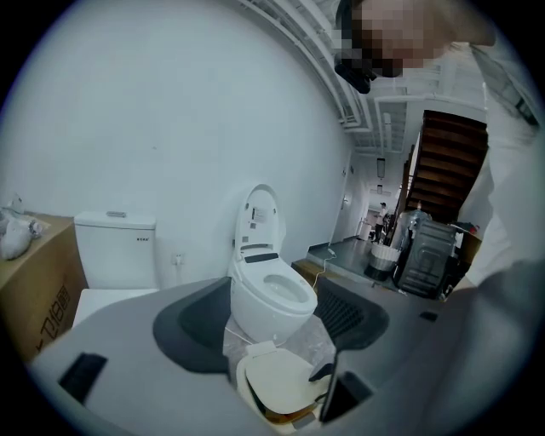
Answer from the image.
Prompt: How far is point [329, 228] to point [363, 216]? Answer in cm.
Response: Just about 382.4 cm.

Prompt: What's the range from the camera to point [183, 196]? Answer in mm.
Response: 615 mm.

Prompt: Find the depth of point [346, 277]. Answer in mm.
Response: About 1422 mm from the camera.

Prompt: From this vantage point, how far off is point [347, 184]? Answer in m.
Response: Its depth is about 2.519 m.

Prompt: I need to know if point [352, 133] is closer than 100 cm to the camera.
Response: No

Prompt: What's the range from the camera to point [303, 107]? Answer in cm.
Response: It's roughly 109.4 cm from the lens.

